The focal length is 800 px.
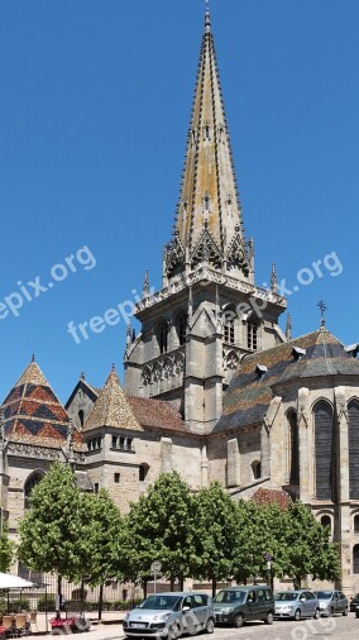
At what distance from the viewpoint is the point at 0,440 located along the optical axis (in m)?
45.6

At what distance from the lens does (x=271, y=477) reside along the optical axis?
52889mm

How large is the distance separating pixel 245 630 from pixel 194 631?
2538 mm

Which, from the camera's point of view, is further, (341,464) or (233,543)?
(341,464)

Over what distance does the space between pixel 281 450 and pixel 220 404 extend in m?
10.1

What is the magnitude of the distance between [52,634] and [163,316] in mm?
46671

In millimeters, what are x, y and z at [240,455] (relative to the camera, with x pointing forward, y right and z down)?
(58001, 4479, 9928)

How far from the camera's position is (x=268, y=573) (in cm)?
3943

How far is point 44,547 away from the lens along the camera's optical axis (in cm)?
2938

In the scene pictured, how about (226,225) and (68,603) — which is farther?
(226,225)

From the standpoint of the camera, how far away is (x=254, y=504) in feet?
146

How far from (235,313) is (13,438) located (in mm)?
27963

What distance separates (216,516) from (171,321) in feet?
112

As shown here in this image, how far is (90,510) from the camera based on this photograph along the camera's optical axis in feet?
105

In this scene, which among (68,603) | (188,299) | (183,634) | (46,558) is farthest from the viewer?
(188,299)

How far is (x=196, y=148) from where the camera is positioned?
7648cm

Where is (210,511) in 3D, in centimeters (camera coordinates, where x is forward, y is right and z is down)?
(3715, 145, 898)

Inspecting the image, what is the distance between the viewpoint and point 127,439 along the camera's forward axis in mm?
54217

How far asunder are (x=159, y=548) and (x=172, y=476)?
4.02 meters

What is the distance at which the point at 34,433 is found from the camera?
49.0 m

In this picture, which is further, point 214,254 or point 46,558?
point 214,254

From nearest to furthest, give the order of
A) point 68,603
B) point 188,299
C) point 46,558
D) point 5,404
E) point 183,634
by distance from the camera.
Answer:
point 183,634 < point 46,558 < point 68,603 < point 5,404 < point 188,299

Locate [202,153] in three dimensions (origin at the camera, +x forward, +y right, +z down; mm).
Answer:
(75917, 2215, -15768)
